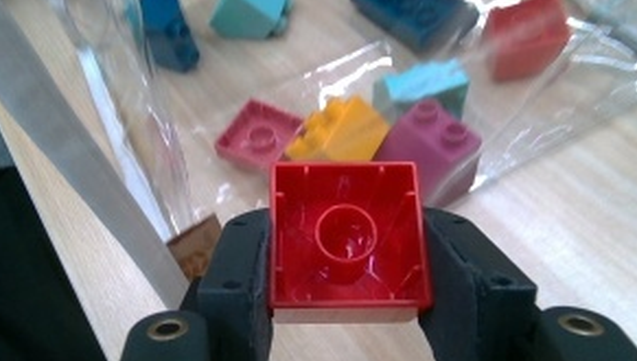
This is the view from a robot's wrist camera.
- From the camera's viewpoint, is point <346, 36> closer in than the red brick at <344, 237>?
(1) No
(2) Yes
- (1) No
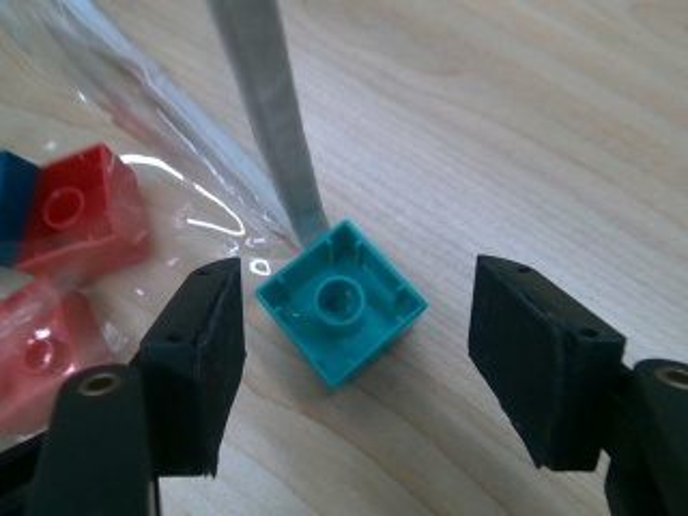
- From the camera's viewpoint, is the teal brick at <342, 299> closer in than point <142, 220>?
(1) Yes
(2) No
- (1) Yes
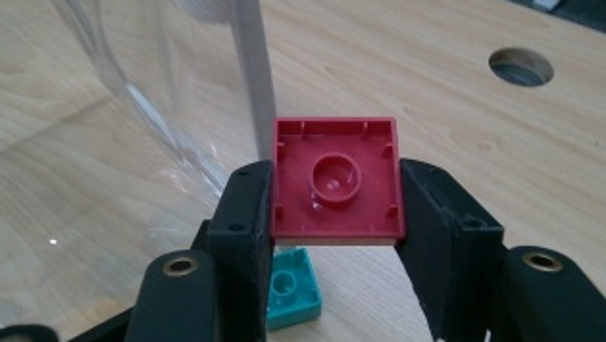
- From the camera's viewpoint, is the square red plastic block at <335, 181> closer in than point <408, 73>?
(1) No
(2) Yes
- (2) Yes
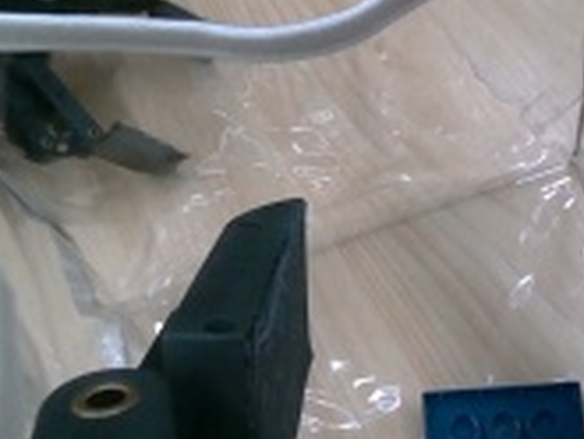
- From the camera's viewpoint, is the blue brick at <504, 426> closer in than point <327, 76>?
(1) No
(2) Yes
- (2) Yes
